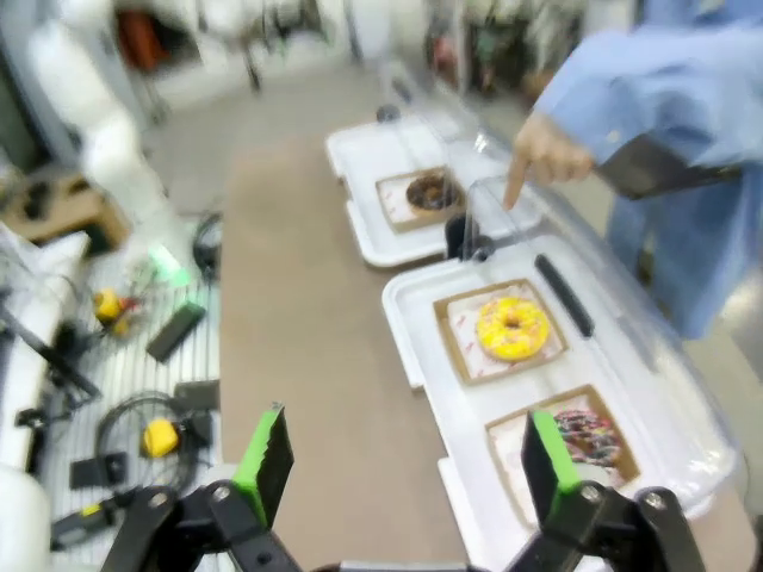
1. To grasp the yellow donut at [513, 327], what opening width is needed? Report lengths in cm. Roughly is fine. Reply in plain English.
In reality, the yellow donut at [513, 327] is 9 centimeters wide.
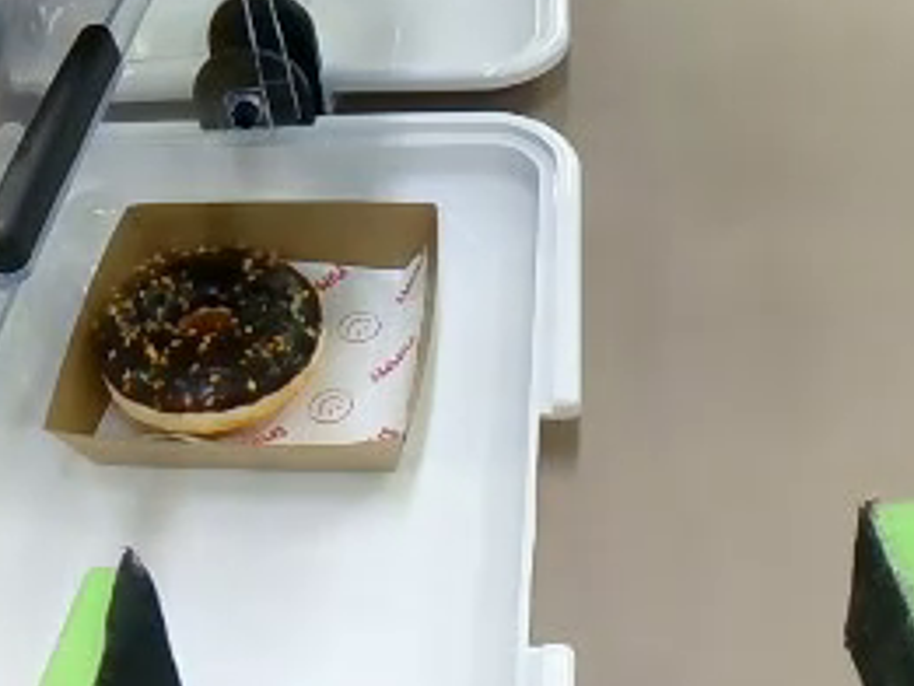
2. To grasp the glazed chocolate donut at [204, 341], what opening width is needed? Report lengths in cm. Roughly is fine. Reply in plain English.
In reality, the glazed chocolate donut at [204, 341] is 9 centimeters wide.
